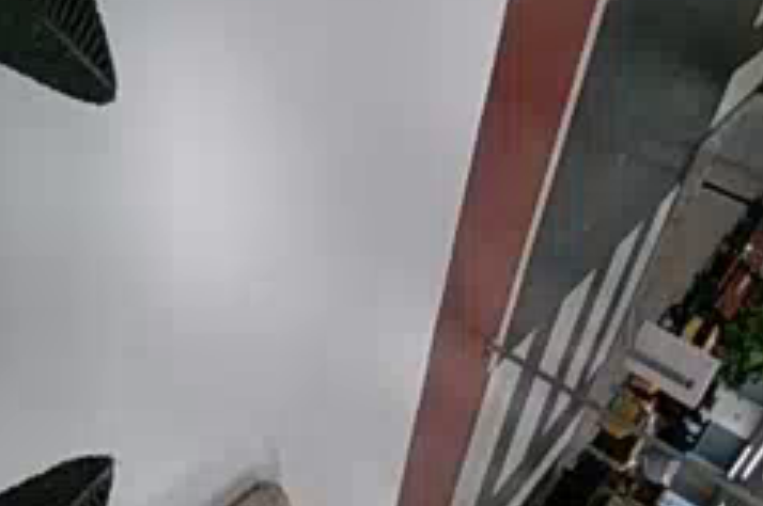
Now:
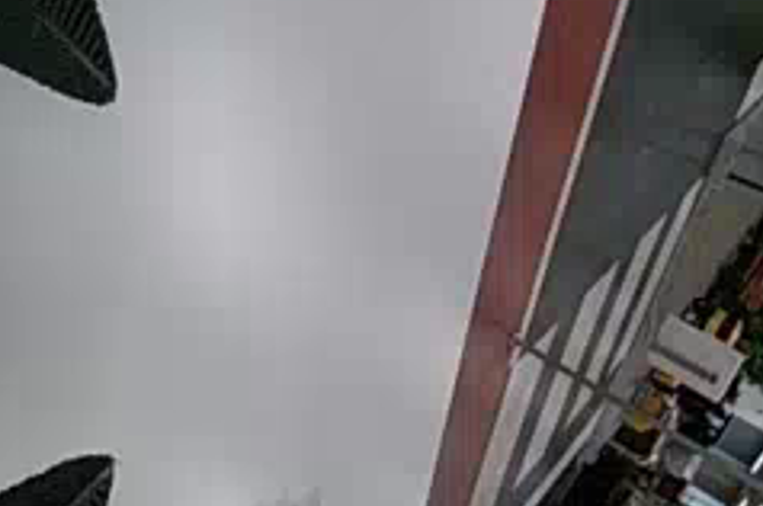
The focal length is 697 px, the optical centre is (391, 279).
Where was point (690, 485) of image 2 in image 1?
[668, 490]
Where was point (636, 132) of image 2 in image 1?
[612, 141]
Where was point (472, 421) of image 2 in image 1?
[451, 426]
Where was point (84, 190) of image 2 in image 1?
[56, 182]
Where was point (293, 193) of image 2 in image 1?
[260, 190]
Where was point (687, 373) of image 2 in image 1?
[664, 379]
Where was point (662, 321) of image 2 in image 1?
[639, 328]
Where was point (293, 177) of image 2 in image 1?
[259, 174]
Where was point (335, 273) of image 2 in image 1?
[302, 269]
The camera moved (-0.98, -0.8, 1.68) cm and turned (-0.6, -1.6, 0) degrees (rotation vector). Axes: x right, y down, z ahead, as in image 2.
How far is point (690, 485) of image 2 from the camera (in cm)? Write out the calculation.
Same point in image 1: (668, 490)
Lens distortion: small
Without the rotation = (668, 490) rotated by (0.6, 1.6, 0) degrees = (690, 484)
Parallax in y = 484 − 485 = -1 px, too small to triangulate
Estimated depth ≈ 856.6 cm
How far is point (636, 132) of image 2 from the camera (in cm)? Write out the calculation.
Same point in image 1: (612, 141)
Lens distortion: small
Without the rotation = (612, 141) rotated by (0.6, 1.6, 0) degrees = (634, 132)
Parallax in x = 634 − 636 = -2 px, too small to triangulate
Estimated depth ≈ 368.3 cm
